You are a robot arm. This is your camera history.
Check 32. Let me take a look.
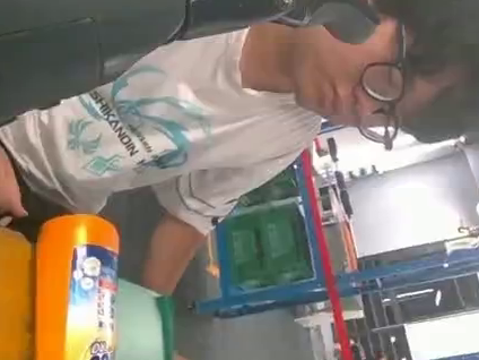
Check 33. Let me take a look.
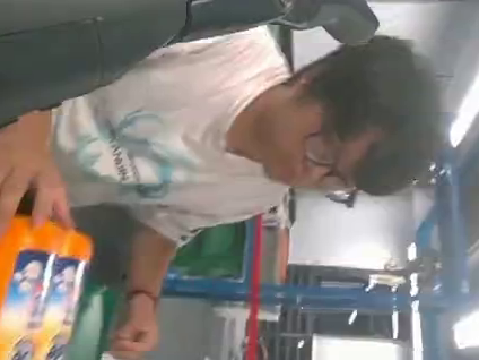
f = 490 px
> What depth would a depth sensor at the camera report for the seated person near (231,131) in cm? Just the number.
74.2
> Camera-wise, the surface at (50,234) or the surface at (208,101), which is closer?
surface at (50,234)
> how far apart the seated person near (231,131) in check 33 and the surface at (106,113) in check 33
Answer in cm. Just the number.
20.0
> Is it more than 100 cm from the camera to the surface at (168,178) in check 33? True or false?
False
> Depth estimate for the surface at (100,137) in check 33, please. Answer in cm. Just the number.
78.1
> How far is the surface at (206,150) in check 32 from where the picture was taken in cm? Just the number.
67.0
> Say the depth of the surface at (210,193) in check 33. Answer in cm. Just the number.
81.9
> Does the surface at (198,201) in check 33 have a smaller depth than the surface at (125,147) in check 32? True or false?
False
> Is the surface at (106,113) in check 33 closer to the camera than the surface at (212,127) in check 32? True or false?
False
